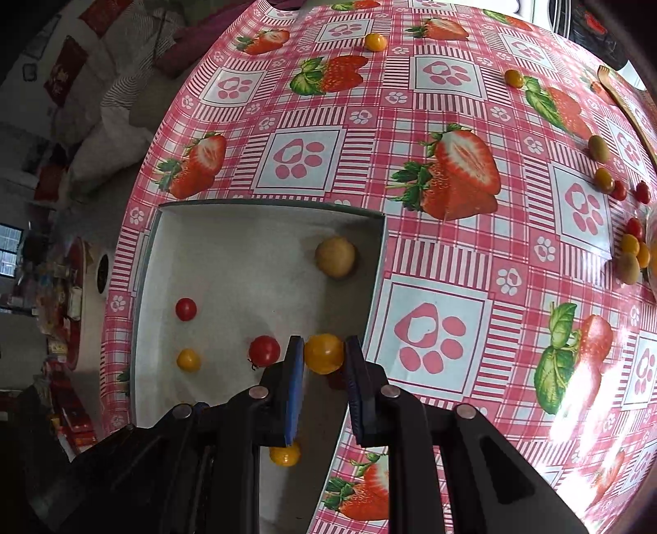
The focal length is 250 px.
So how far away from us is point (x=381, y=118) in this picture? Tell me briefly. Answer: The camera is 181 millimetres from point (x=381, y=118).
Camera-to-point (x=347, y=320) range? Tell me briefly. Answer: About 165 millimetres.
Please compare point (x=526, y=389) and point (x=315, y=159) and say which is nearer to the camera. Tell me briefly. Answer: Point (x=526, y=389) is in front.
